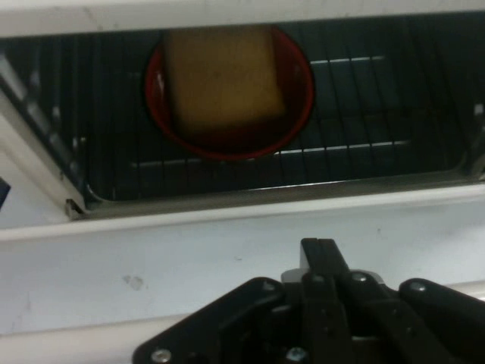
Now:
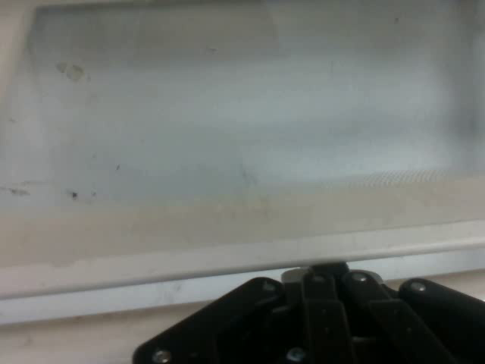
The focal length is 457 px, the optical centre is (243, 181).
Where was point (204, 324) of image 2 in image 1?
on the gripper
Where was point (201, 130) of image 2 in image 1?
hidden
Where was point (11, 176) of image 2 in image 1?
out of view
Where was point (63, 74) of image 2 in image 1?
[127, 286]
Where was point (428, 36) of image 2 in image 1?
[404, 246]
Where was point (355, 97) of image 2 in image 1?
hidden
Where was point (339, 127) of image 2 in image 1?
hidden
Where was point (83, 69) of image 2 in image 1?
[142, 281]
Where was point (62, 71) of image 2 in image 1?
[126, 283]
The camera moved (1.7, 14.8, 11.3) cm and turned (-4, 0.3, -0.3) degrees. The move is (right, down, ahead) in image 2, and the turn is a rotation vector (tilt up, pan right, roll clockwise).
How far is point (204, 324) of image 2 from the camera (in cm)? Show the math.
In image 1: it moves with the camera, so can't triangulate
Estimated depth ≈ 11.5 cm
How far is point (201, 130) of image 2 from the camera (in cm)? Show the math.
In image 1: hidden, so can't triangulate
Estimated depth ≈ 32.9 cm
